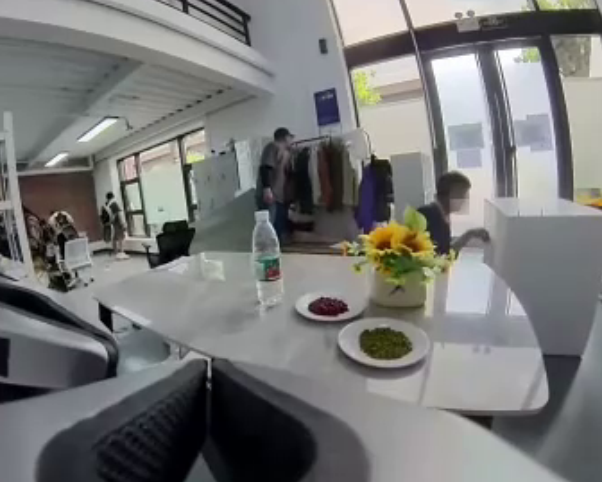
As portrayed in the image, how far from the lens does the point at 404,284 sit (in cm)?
55.6

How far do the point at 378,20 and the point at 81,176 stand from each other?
654.2 centimetres

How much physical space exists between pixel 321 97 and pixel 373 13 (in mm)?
1389

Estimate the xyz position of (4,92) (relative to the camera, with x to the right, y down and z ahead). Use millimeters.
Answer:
(-3145, -1710, 1518)

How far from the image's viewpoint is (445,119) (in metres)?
3.216

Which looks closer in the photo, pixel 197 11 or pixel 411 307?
pixel 411 307

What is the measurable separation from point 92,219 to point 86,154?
161.4 centimetres

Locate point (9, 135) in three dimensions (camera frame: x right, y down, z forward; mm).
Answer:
(-1620, -623, 876)

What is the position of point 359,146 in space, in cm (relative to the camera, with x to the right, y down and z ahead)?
(70.1, -107.2, 311.3)

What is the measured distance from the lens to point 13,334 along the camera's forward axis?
6.4 cm

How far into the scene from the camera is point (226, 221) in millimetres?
3677

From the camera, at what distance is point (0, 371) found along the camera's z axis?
6.0 centimetres

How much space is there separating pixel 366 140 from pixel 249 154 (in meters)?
1.494

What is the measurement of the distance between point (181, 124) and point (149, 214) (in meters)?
2.221

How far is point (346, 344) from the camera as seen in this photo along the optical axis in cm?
47.1

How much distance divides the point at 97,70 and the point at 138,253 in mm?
4217

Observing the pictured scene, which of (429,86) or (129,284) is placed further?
(429,86)

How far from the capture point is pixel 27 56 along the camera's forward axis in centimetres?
128.1

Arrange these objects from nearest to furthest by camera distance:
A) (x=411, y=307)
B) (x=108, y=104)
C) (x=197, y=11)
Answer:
(x=411, y=307) → (x=197, y=11) → (x=108, y=104)

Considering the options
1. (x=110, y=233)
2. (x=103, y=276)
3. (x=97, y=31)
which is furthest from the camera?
(x=110, y=233)

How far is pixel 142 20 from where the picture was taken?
5.221ft

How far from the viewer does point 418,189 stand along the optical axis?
7.059 feet

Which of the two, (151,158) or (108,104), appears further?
(151,158)
